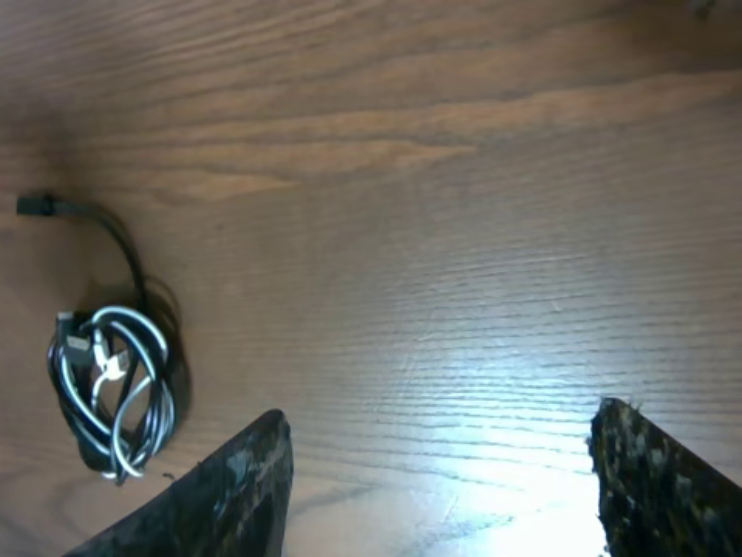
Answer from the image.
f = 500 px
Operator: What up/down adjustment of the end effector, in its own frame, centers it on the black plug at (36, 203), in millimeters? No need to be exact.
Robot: 25 down
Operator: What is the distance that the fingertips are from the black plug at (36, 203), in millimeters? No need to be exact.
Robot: 375
